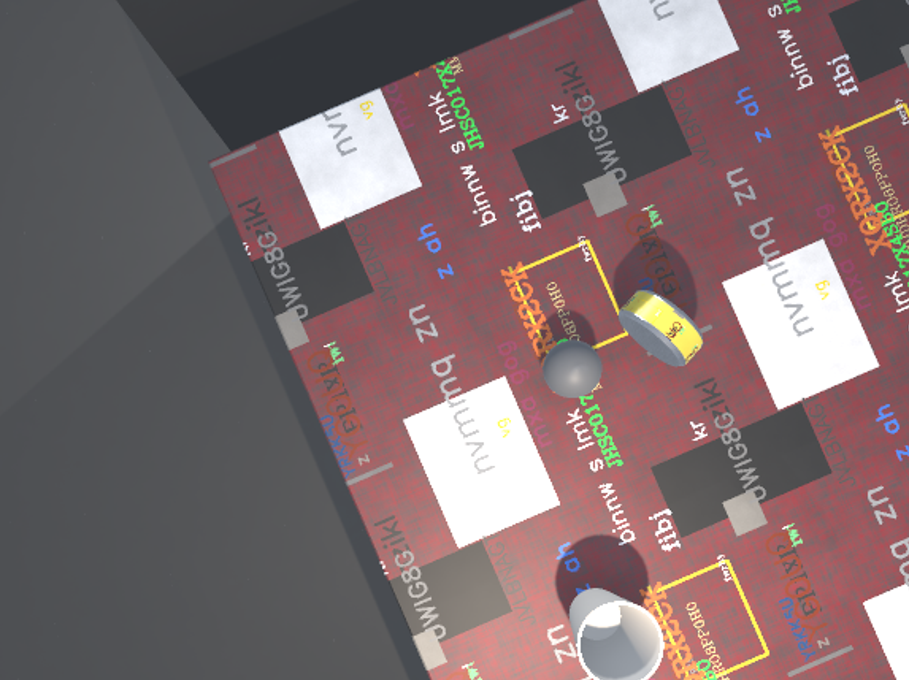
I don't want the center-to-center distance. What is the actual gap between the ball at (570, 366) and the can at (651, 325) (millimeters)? ~41 millimetres
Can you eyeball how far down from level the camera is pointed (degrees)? ~85 deg
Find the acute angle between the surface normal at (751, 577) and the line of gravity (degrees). ~0 deg
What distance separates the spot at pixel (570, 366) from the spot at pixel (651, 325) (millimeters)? ~87 millimetres
